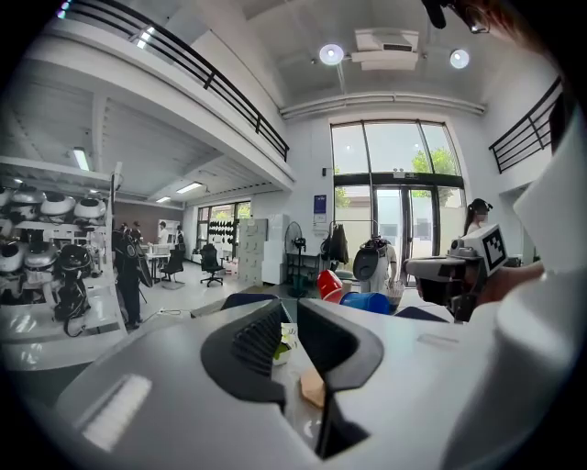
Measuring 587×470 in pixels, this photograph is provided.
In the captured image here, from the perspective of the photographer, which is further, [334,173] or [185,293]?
[334,173]

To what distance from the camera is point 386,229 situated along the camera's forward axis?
2.947m

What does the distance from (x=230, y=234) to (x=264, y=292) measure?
2923mm

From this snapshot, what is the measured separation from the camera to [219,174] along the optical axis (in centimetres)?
316.4

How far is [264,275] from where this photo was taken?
126.99 inches

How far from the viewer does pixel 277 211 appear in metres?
3.743

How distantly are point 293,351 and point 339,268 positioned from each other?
129.61 inches

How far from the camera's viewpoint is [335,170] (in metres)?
3.424

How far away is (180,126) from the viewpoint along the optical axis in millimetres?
1089

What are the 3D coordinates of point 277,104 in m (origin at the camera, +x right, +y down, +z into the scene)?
(-0.355, -3.732, 3.160)

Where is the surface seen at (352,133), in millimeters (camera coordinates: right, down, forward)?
(1810, -2840, 3276)

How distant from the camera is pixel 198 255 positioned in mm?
5012

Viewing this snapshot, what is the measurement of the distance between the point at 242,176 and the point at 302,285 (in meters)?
3.014

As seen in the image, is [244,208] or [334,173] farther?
[244,208]

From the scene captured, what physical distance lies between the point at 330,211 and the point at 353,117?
9.796ft

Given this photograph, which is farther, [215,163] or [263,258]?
[263,258]

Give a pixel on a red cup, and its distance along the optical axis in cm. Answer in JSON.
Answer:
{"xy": [329, 285], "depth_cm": 31.4}

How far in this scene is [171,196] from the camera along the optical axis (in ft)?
13.839

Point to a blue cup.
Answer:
[367, 302]
